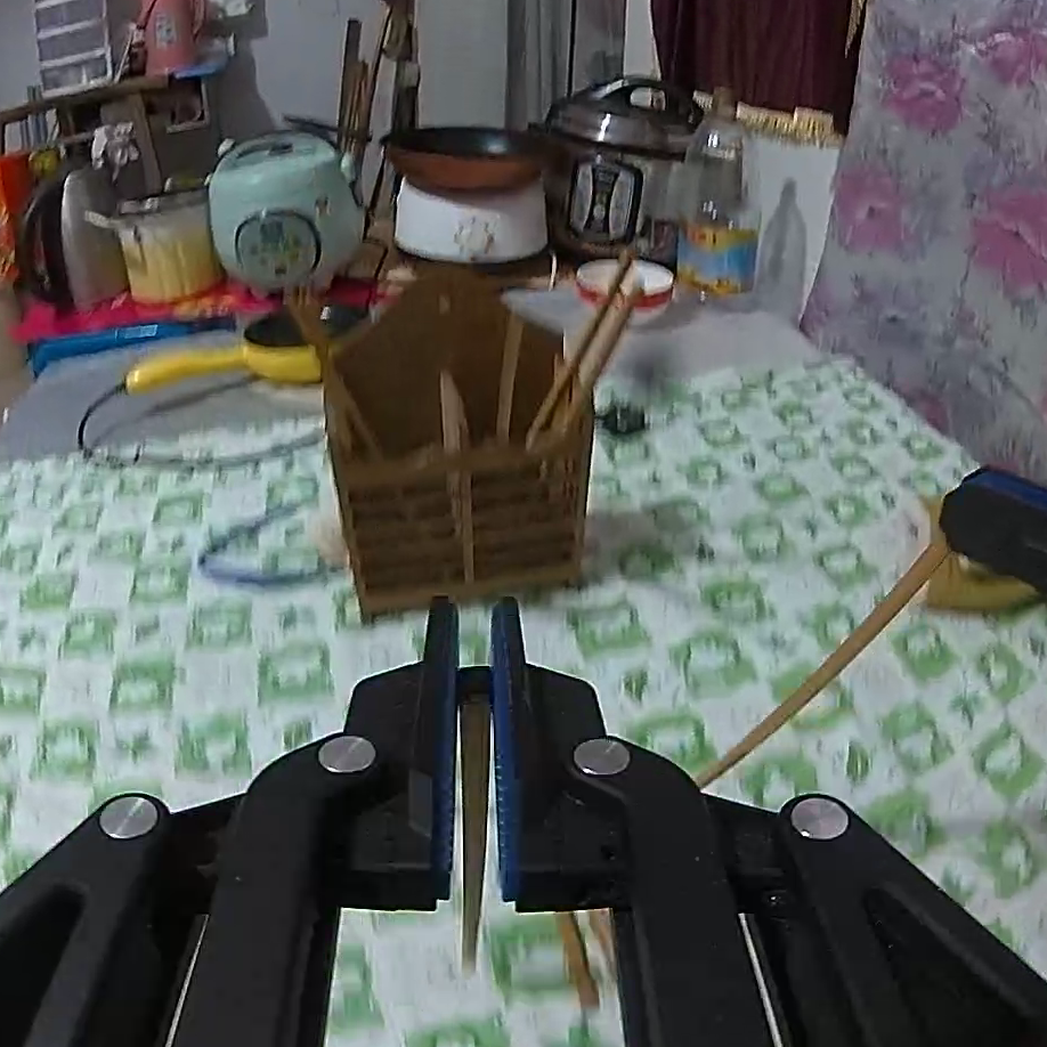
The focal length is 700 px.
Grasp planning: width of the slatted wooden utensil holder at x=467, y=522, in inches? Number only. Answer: 5.7
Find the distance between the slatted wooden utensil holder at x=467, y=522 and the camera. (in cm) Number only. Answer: 40.2
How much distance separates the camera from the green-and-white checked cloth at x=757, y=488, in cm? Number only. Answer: 52.5
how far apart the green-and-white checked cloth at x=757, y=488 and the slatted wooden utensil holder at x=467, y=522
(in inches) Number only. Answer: 10.2
